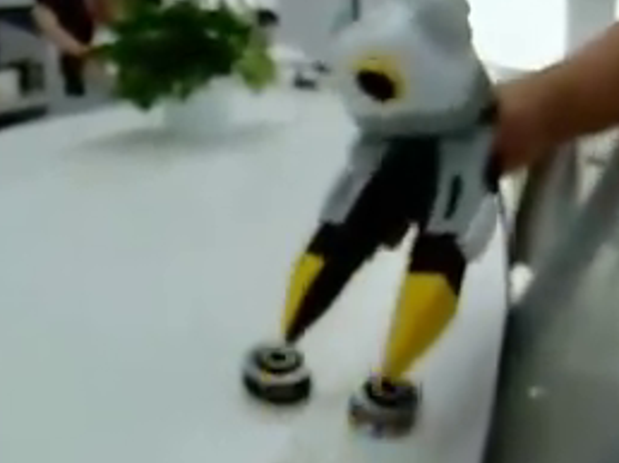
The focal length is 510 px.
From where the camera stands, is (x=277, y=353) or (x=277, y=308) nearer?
(x=277, y=353)

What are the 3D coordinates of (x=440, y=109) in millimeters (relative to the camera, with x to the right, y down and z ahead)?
(68, -60, 247)

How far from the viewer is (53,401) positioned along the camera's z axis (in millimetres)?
259

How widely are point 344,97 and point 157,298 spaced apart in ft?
0.716

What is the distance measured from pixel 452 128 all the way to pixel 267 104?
128.3cm

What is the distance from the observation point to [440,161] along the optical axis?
0.260m

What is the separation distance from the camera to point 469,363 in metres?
0.338

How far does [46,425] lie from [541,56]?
527.7 cm

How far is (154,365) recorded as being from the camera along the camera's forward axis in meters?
0.306

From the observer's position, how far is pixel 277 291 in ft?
1.355

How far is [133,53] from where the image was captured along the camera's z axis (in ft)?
2.849

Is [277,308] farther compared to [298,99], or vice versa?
[298,99]

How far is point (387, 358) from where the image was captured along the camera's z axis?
0.726ft

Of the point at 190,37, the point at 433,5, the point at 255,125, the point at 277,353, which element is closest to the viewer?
the point at 433,5

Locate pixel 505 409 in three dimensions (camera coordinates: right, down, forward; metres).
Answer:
(0.144, 0.118, 0.327)

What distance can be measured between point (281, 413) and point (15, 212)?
463 millimetres

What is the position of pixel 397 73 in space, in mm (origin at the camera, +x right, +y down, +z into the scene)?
(46, -77, 242)

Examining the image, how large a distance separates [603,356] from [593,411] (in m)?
0.039

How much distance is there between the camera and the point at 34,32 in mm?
2620

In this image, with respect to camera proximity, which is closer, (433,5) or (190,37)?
(433,5)

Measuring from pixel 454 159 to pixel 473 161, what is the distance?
0.011m

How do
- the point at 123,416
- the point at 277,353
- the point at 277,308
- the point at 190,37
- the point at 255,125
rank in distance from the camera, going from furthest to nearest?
the point at 255,125
the point at 190,37
the point at 277,308
the point at 277,353
the point at 123,416

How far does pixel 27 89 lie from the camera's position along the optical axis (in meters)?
2.601
